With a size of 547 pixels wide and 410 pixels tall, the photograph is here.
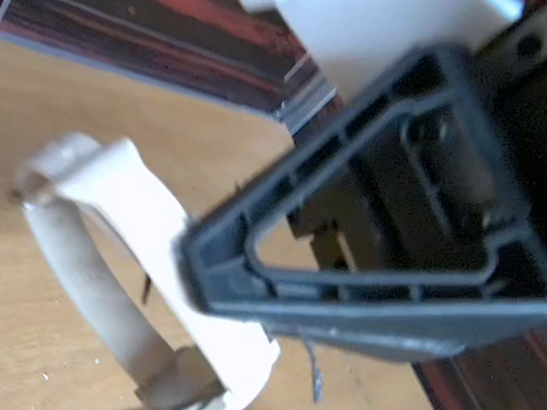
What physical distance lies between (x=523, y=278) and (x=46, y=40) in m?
0.579

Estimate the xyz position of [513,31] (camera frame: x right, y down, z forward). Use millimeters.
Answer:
(50, -34, 141)

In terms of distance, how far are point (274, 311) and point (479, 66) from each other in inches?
2.90

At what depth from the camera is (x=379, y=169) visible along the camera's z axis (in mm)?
138

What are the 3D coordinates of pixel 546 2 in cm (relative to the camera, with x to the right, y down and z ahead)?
(5.6, -3.9, 13.9)

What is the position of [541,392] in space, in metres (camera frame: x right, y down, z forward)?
(0.319, 0.221, 0.713)

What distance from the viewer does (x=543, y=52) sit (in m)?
0.136

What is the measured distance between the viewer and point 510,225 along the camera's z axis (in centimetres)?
12.2

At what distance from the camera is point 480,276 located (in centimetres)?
11.8

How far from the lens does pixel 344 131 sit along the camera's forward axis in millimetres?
123

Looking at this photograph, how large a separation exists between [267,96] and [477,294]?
782 millimetres

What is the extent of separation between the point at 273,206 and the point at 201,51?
2.138 feet

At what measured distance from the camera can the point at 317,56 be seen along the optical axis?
16.6 cm

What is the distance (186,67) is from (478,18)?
0.616 meters

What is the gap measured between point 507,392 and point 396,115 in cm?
70.2

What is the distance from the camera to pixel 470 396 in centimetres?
75.3

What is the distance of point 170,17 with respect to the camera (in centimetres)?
65.9

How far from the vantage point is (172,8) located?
0.649m
